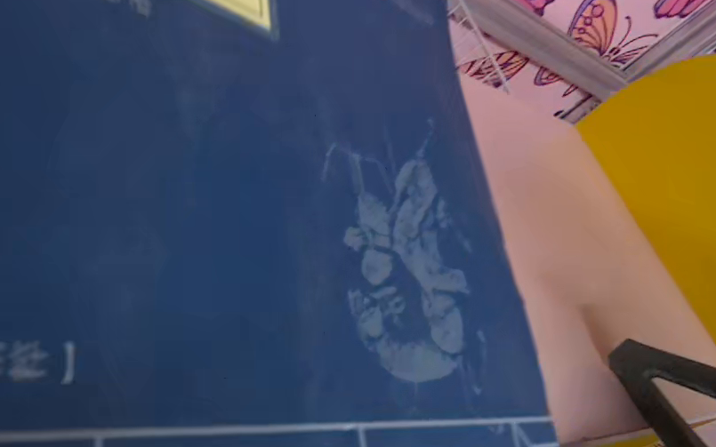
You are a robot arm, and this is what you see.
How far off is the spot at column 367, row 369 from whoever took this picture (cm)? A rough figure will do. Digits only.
13
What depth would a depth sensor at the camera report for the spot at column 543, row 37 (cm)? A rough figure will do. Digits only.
64
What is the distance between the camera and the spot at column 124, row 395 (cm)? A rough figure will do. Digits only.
9
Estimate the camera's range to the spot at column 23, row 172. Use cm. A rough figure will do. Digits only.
8
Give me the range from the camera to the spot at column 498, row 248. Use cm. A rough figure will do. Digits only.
20
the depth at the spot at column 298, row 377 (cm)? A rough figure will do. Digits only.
12
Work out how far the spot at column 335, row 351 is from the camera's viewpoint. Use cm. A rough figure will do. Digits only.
13
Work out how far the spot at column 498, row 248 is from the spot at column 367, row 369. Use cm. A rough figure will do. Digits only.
8
